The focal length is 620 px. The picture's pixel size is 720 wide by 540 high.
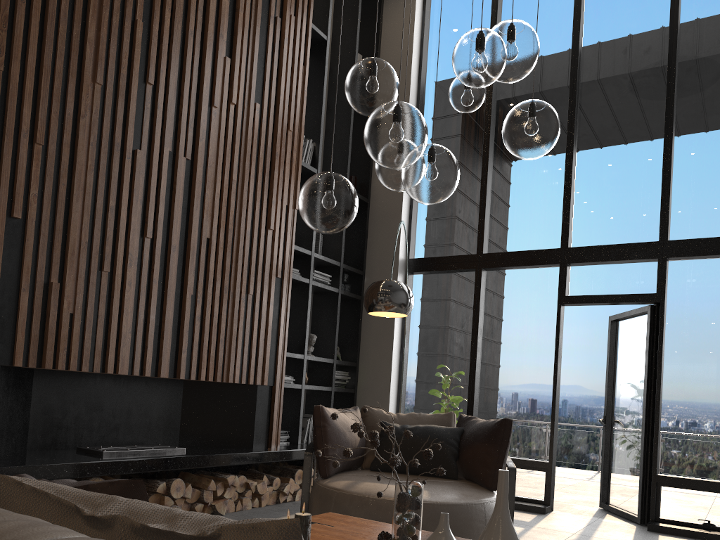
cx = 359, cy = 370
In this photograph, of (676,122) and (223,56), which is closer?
(223,56)

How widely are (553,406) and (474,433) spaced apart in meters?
1.73

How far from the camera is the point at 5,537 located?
0.62m

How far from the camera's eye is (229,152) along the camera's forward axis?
15.9 ft

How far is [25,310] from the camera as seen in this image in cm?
354

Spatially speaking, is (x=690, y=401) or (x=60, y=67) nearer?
(x=60, y=67)

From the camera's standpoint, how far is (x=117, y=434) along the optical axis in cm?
461

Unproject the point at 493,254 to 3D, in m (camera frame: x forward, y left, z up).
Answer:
(6.26, -1.36, 1.17)

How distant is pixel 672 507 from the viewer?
17.4 ft

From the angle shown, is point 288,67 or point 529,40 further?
point 288,67

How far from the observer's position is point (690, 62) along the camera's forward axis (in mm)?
5510

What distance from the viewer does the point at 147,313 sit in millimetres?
4267

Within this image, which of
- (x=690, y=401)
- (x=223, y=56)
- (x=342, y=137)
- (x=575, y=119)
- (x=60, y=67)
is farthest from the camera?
(x=342, y=137)

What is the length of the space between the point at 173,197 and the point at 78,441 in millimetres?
1860

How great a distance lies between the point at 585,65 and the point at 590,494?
464 cm

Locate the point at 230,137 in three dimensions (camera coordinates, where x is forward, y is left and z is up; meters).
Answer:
(4.85, 1.02, 1.83)

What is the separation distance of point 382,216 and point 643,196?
104 inches

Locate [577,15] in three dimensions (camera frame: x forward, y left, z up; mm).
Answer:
(5981, -2115, 3444)

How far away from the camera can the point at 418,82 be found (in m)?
6.89

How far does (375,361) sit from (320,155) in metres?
2.20

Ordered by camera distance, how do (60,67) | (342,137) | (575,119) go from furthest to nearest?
(342,137), (575,119), (60,67)

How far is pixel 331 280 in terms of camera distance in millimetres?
6533

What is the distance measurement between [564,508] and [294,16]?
5263 mm
